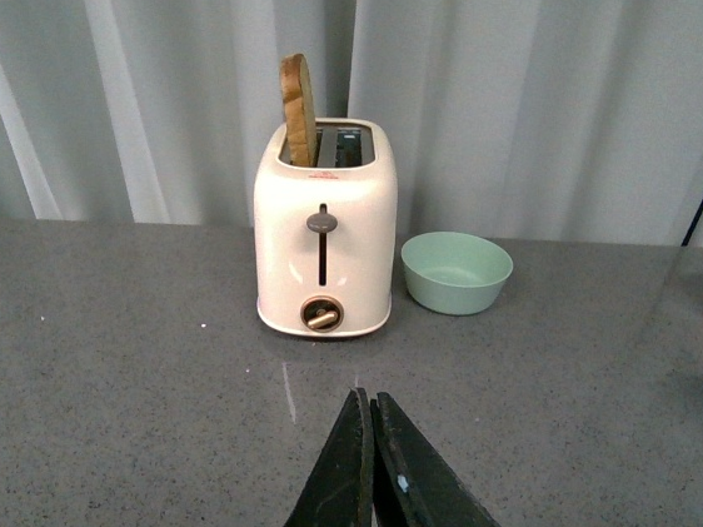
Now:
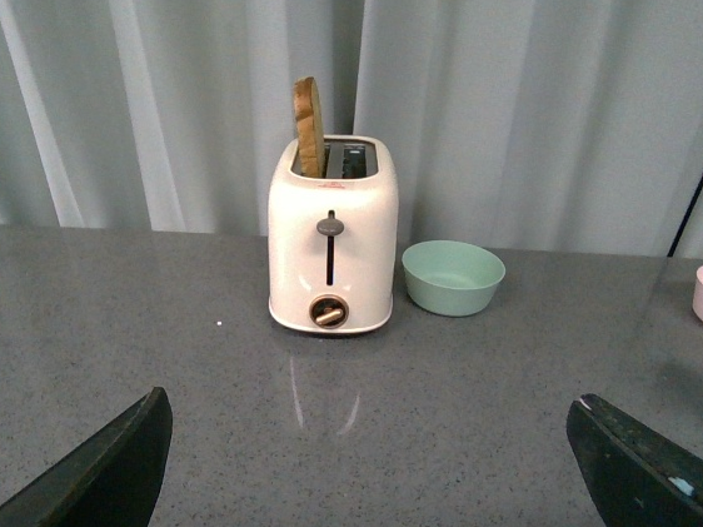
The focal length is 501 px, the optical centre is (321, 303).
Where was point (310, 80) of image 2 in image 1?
[299, 58]
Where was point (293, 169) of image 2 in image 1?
[281, 157]
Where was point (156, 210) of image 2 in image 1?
[138, 200]
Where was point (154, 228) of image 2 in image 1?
[136, 219]
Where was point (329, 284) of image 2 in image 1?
[322, 285]
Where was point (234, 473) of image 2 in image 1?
[217, 501]
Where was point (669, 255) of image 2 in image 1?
[684, 244]
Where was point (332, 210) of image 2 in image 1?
[323, 204]
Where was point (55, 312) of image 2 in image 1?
[27, 314]
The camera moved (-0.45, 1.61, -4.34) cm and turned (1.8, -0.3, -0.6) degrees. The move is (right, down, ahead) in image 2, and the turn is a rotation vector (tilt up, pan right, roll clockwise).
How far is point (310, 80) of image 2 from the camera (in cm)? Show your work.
Same point in image 1: (299, 58)
Lens distortion: small
Corrected for the turn = (299, 58) rotated by (-1.8, 0.3, 0.6) degrees = (304, 77)
Disparity in x = 304 - 310 = -6 px, too small to triangulate
Depth ~ 51.0 cm
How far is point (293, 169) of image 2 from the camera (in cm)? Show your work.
Same point in image 1: (281, 157)
Lens distortion: small
Corrected for the turn = (281, 157) rotated by (-1.8, 0.3, 0.6) degrees = (285, 174)
Disparity in x = 285 - 293 = -8 px, too small to triangulate
Depth ~ 50.8 cm
